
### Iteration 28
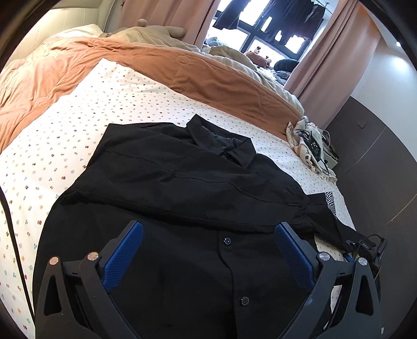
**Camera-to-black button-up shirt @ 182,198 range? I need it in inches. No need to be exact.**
9 inches or so.


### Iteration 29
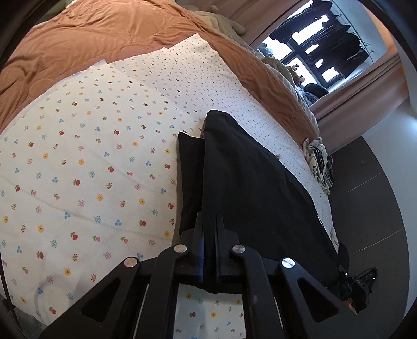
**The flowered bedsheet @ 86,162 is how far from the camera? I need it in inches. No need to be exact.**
Looks like 5 inches.

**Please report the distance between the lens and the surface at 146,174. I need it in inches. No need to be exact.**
It's 7 inches away.

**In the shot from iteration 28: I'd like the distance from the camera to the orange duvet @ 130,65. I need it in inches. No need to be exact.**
16 inches from the camera.

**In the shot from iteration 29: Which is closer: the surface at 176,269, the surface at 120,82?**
the surface at 176,269

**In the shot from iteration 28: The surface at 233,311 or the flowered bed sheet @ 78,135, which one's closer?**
That's the surface at 233,311.

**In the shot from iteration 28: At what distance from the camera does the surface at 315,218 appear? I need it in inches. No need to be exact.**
12 inches or so.

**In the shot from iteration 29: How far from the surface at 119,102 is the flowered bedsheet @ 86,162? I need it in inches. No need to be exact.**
I'd say 4 inches.

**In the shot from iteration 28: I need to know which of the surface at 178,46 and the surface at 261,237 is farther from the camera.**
It would be the surface at 178,46.

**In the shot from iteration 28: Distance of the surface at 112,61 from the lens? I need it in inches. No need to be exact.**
I'd estimate 15 inches.

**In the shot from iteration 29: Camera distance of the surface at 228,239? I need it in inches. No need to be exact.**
Somewhere near 3 inches.

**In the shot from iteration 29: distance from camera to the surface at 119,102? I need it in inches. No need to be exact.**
8 inches, roughly.

